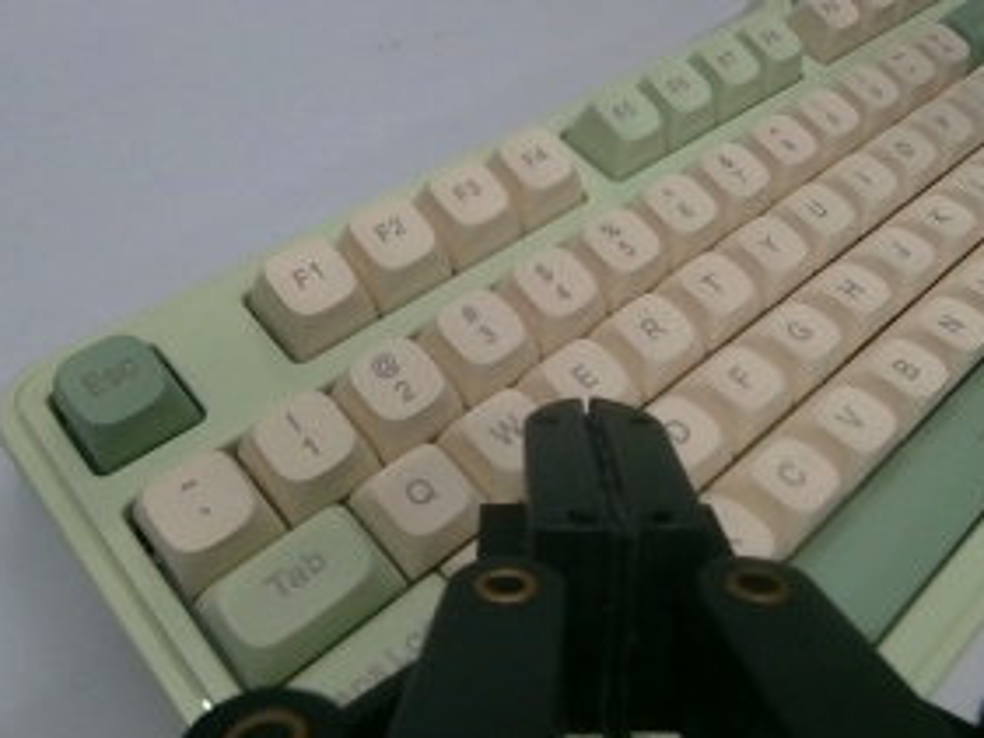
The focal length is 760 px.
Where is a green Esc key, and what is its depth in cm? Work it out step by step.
Pixel: (124, 403)
Edge pixels: (90, 347), (151, 449)
Apparent span = √((151 - 90)² + (449 - 347)²) = 119 px
Physical span ≈ 1.9 cm
Depth = focal length × physical span / apparent span = 760 × 1.9 / 119 = 12.1 cm
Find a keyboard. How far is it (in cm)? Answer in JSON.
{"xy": [768, 253], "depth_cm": 16.2}
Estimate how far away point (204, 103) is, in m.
0.229
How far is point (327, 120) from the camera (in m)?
0.228
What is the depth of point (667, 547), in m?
0.075
